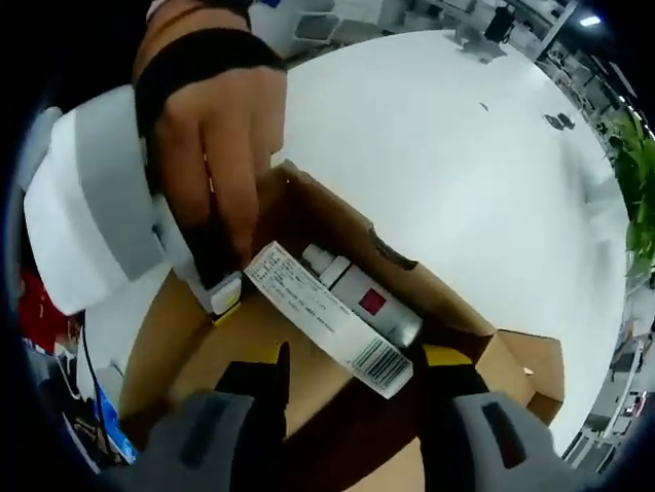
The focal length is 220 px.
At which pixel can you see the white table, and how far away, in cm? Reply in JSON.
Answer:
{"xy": [450, 133], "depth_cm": 23.2}

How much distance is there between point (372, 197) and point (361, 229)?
111mm

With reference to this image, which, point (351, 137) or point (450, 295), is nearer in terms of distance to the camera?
point (450, 295)

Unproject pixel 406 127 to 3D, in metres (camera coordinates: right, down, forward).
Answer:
(0.097, -0.151, 0.231)

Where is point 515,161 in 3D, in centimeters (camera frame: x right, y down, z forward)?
(29.6, -14.0, 22.8)

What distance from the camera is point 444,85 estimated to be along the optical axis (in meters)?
0.262

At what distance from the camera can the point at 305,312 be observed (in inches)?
4.36

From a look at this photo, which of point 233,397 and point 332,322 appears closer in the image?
point 233,397

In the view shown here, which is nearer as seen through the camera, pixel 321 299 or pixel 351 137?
pixel 321 299

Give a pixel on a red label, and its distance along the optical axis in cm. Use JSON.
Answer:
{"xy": [362, 303], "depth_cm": 15.4}

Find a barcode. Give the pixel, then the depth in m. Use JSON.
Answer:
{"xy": [381, 365], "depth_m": 0.099}

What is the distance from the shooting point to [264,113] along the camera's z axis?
7.3 centimetres

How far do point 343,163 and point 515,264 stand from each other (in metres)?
0.241

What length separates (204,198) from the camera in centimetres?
6.9

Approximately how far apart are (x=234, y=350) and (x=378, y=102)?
338 millimetres

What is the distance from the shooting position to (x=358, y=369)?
10.0cm

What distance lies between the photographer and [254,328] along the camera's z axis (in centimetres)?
17.9

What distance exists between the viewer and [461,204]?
20.8 cm

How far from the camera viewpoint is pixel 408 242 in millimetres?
199

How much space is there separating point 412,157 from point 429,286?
0.177 m
